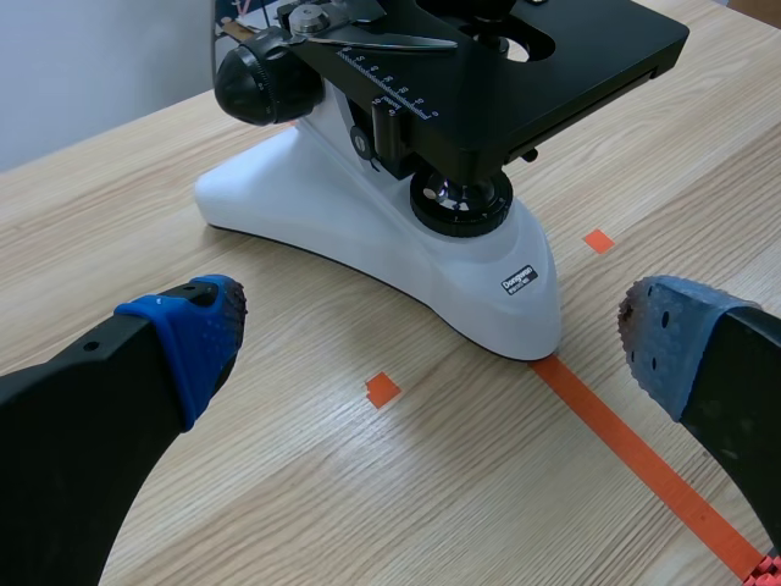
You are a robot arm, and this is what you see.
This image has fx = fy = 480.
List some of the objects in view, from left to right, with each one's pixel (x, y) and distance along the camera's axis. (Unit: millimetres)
orange tape strip: [381, 390]; 321 mm
orange tape square: [597, 239]; 389 mm
orange tape strip: [694, 512]; 277 mm

